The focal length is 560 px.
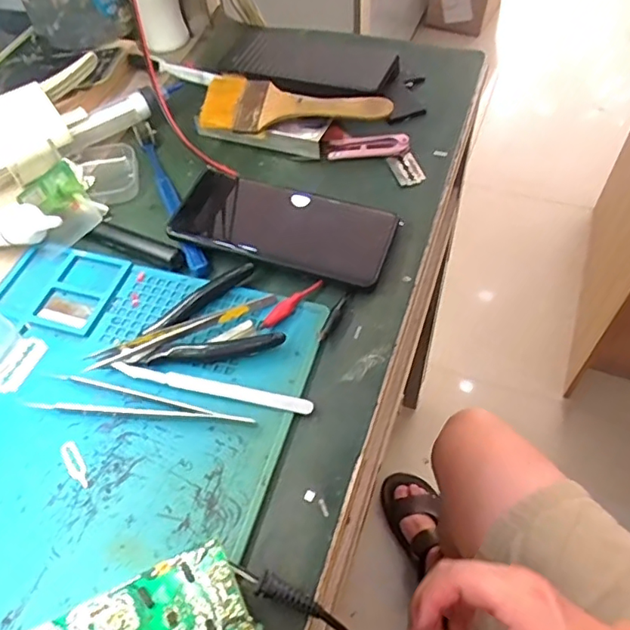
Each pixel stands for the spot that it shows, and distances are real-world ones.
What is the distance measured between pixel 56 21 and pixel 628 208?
3.254 ft

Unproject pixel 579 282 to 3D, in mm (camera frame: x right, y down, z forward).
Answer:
(638, -79, 1339)

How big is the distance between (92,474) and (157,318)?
115mm

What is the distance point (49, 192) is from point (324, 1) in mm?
897

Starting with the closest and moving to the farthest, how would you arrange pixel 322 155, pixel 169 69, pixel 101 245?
pixel 101 245 < pixel 322 155 < pixel 169 69

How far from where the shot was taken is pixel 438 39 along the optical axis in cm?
212.9

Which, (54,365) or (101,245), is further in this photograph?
(101,245)

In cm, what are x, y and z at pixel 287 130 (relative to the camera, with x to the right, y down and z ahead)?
(-2.4, -16.1, 48.5)

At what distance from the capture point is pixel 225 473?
1.072 feet

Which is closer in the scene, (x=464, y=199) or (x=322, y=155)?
(x=322, y=155)

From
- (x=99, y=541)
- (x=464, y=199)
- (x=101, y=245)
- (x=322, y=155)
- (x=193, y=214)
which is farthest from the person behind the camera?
(x=464, y=199)

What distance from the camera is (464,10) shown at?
196.6 centimetres

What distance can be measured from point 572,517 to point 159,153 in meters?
0.511

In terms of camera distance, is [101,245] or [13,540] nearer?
[13,540]

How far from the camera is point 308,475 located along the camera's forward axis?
325mm

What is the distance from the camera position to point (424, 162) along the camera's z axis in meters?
0.471

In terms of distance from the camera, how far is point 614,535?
51.1 centimetres

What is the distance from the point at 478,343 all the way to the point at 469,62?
2.561 feet

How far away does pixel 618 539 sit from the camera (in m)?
0.508

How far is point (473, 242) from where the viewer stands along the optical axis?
58.67 inches

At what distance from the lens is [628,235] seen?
1123 millimetres

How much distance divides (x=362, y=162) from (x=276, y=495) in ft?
0.942

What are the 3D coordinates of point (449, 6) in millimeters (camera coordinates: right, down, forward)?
(476, -1096, 1973)
